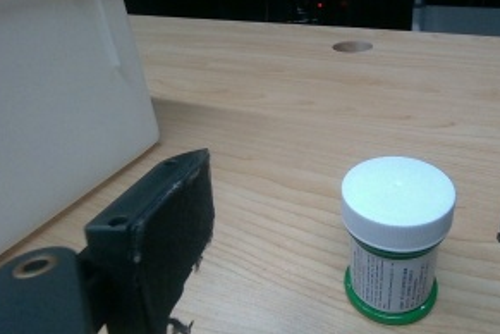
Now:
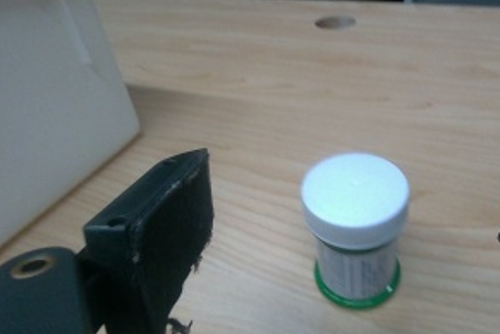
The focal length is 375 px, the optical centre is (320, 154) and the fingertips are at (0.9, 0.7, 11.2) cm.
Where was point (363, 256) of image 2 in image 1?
[406, 262]
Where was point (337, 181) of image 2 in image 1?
[379, 181]
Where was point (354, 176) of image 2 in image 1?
[398, 176]
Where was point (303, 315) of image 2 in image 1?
[333, 329]
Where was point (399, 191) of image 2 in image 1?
[446, 193]
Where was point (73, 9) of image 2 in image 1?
[107, 11]
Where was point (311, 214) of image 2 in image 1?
[353, 213]
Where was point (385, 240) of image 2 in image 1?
[432, 243]
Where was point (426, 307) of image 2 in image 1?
[468, 324]
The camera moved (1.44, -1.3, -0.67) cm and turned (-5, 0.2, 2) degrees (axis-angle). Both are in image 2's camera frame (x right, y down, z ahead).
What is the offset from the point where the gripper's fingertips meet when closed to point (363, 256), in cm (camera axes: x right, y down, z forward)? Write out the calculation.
In image 1: (406, 262)
Lens distortion: small
With the camera's turn undone = (406, 262) rotated by (5, -0.2, -2) degrees = (406, 224)
Disparity in x = 406 − 363 = 43 px
Pixels from centre = 406 − 320 = 86 px
Depth = (focal length × move right − pixels from centre × move ahead) / disparity = (375 × 1.44 − 86 × (-0.67)) / 43 = (540 − (-57.62)) / 43 = 597.62 / 43 = 13.9 cm
Right of the camera = (x − centre x) × depth / focal length = (363 − 320) × 13.9 / 375 = 1.6 cm
Down from the camera = (y − centre y) × depth / focal length = (256 − 154) × 13.9 / 375 = 3.8 cm
Offset = (right, down, depth) − fingertips = (1.6, 3.8, 13.9) − (0.9, 0.7, 11.2) = (0.7, 3.1, 2.7) cm
Between the fingers? no
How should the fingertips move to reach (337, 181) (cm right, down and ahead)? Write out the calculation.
In image 1: (379, 181)
Lens distortion: small
With the camera's turn undone = (379, 181) rotated by (5, -0.2, -2) degrees = (378, 146)
Disparity in x = 378 − 337 = 41 px
Pixels from centre = 378 − 320 = 58 px
Depth = (focal length × move right − pixels from centre × move ahead) / disparity = (375 × 1.44 − 58 × (-0.67)) / 41 = (540 − (-38.86)) / 41 = 578.86 / 41 = 14.1 cm
Right of the camera = (x − centre x) × depth / focal length = (337 − 320) × 14.1 / 375 = 0.6 cm
Down from the camera = (y − centre y) × depth / focal length = (181 − 154) × 14.1 / 375 = 1.0 cm
Offset = (right, down, depth) − fingertips = (0.6, 1.0, 14.1) − (0.9, 0.7, 11.2) = (-0.3, 0.3, 2.9) cm
Between the fingers? no
